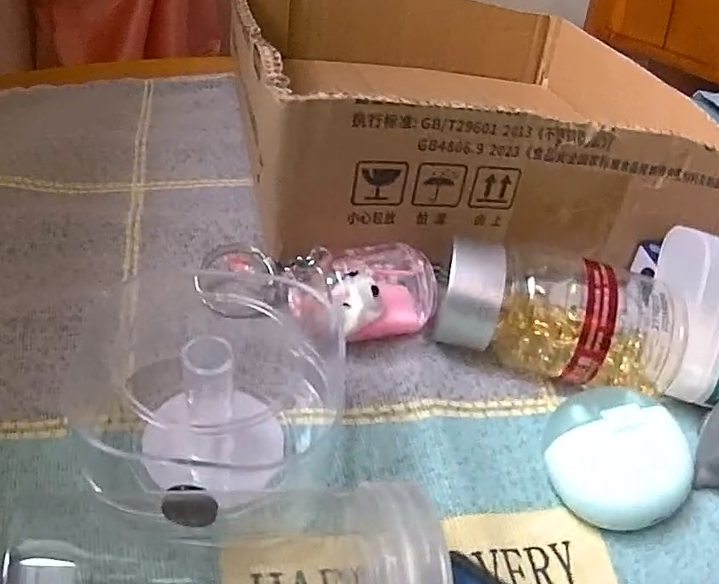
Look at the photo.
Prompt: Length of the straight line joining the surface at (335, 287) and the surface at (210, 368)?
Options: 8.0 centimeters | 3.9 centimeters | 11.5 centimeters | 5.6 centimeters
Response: 5.6 centimeters

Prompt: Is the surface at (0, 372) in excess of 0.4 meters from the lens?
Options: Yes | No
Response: No

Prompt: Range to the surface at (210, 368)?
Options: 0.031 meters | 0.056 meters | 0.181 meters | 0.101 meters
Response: 0.181 meters

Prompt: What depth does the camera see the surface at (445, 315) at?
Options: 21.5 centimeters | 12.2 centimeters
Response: 21.5 centimeters

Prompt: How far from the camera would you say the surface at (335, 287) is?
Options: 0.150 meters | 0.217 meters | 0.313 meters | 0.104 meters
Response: 0.217 meters

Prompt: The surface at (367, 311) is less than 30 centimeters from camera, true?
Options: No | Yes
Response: Yes

